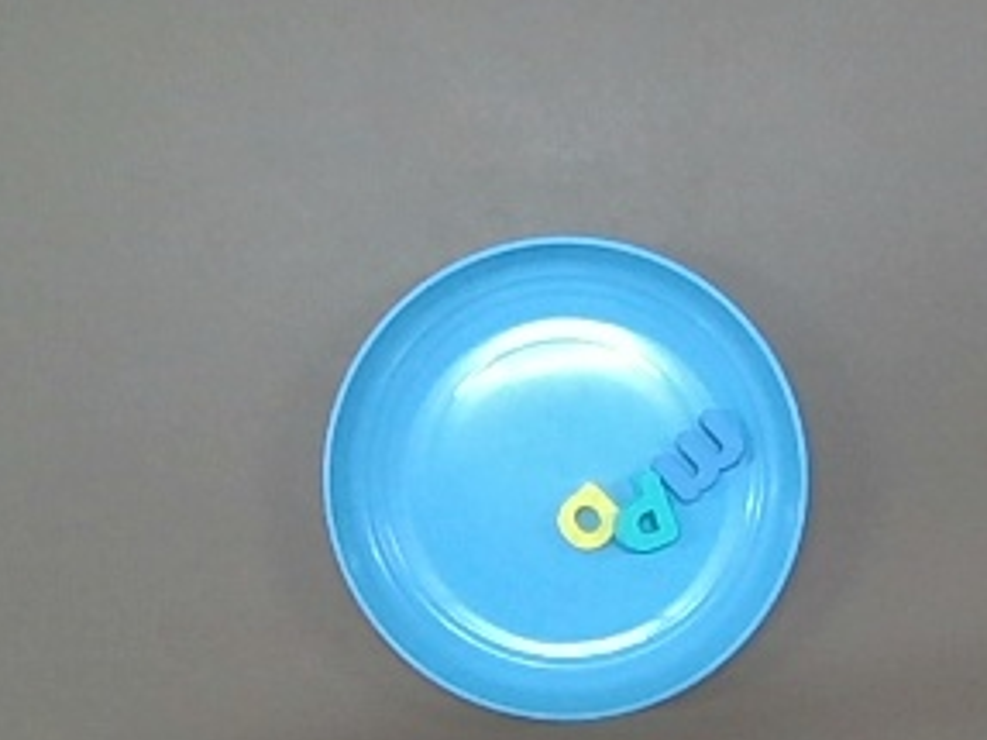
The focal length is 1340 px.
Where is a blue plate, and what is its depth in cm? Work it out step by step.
Location: (551, 366)
Opposite edges: (324, 478), (806, 478)
Apparent size = 806 - 324 = 482 px
Physical size ≈ 19.7 cm
Distance from the camera = focal length · physical size / apparent size = 1340 · 19.7 / 482 = 54.8 cm
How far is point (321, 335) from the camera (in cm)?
56.4
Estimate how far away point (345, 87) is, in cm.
55.4
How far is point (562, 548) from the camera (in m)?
0.57
